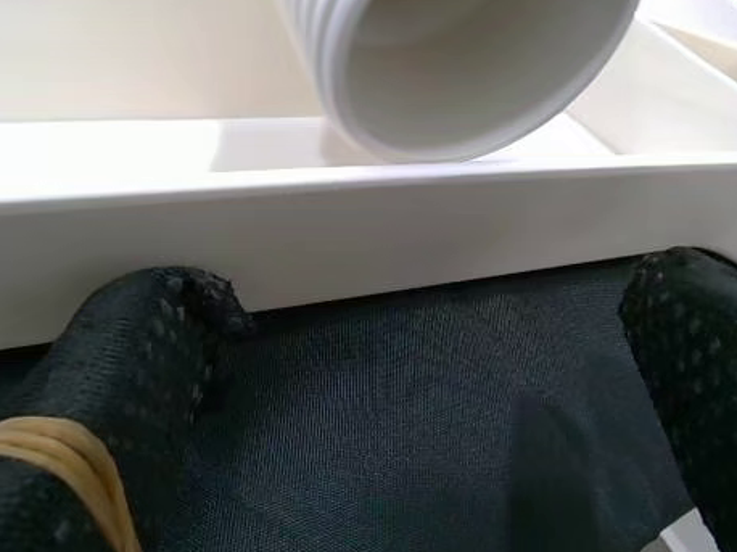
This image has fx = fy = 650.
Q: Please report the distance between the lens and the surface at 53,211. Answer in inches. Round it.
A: The depth is 3 in.
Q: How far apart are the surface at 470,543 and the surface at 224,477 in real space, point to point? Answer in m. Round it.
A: 0.04 m
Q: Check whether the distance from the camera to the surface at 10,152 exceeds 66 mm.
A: Yep
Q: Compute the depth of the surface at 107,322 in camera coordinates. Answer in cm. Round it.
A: 7 cm.
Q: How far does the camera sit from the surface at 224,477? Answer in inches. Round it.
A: 4 in or so.
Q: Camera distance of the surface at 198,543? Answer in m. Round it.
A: Looks like 0.10 m.
